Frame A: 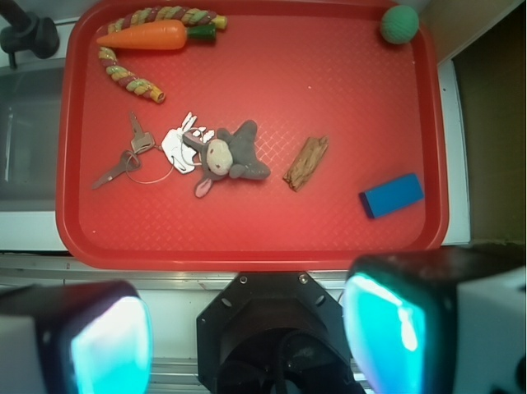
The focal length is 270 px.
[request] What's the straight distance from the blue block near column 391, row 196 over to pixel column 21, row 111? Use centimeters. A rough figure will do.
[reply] approx 43 centimetres
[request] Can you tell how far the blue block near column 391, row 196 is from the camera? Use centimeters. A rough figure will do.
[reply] Looks like 28 centimetres.
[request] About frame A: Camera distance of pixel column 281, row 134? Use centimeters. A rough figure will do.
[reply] Roughly 29 centimetres.
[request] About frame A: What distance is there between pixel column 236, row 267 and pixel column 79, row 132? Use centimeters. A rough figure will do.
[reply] Best guess: 22 centimetres.
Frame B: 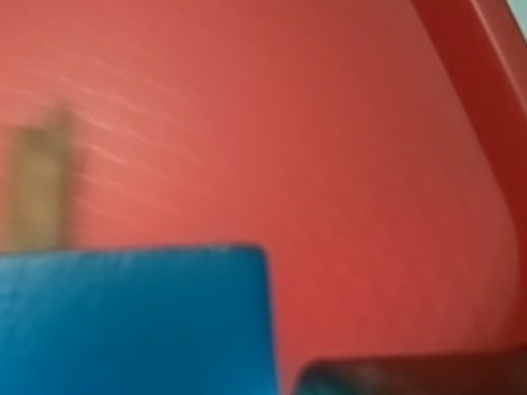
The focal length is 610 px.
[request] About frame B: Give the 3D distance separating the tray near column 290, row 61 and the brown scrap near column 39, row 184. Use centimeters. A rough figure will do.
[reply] 8 centimetres
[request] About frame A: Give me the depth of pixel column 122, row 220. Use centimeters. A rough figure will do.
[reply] Close to 28 centimetres.
